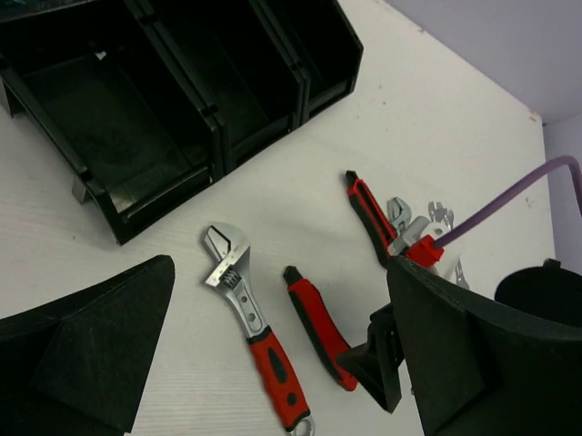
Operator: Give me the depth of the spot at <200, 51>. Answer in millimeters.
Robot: 400mm
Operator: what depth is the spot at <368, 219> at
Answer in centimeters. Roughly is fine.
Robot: 48cm
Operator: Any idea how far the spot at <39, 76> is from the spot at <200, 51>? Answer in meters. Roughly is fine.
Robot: 0.16m
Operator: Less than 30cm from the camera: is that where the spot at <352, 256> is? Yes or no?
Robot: No
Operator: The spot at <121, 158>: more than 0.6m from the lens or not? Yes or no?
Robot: No
